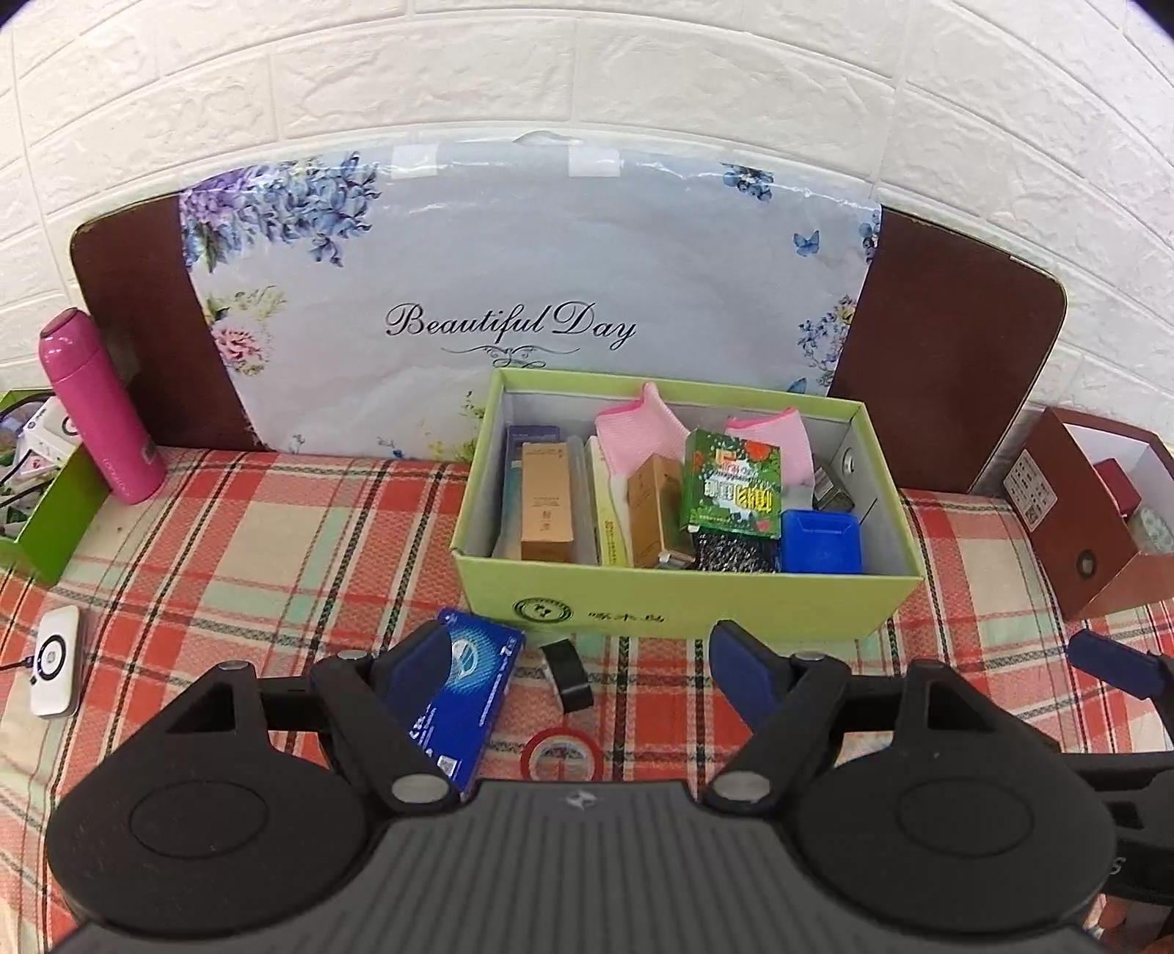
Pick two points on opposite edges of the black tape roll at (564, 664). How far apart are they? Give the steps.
True size ≈ 4.3 cm
Edge pixels: (557, 641), (579, 710)
Apparent size = √((579 − 557)² + (710 − 641)²) = 72 px
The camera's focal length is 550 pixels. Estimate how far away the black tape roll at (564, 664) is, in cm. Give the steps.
Distance = focal length × true size ÷ apparent size = 550 × 4.3 ÷ 72 = 32.8 cm
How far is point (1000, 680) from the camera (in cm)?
32.0
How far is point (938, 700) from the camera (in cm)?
7.8
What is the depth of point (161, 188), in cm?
27.3
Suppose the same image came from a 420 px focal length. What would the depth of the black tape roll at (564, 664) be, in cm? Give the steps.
Distance = focal length × true size ÷ apparent size = 420 × 4.3 ÷ 72 = 25.1 cm
